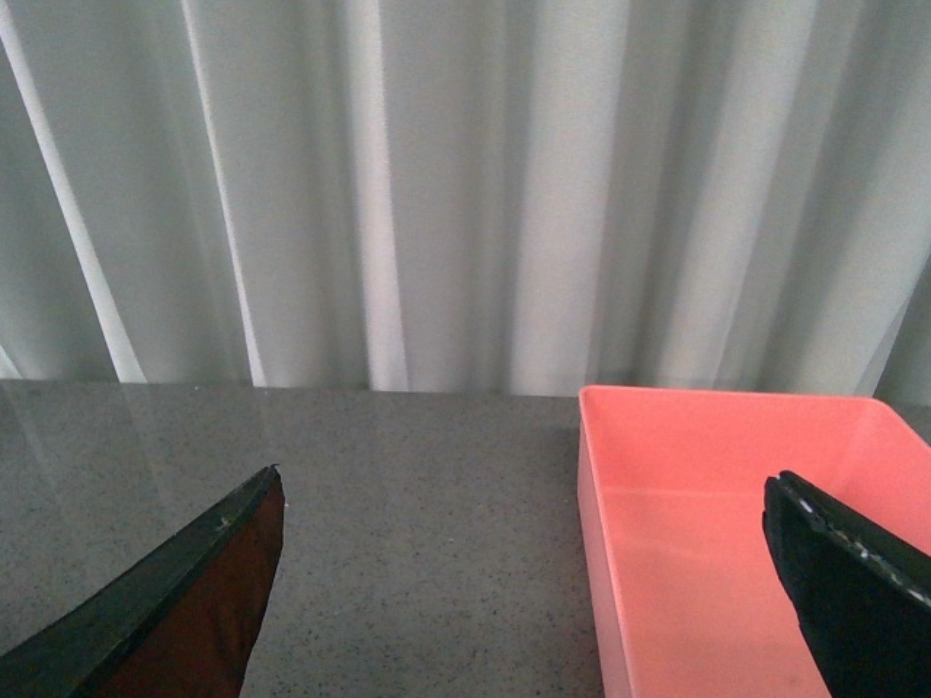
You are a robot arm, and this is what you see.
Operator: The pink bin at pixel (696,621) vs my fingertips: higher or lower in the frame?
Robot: In the frame, the pink bin at pixel (696,621) appears lower than the fingertips.
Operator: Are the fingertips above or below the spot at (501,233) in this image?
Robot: The fingertips appear below the spot at (501,233) in the image.
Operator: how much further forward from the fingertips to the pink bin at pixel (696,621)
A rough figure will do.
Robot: Approx. 18 centimeters.
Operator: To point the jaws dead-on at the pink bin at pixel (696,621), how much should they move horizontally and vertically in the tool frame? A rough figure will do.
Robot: Move the gripper 15 centimeters right and 29 centimeters down.
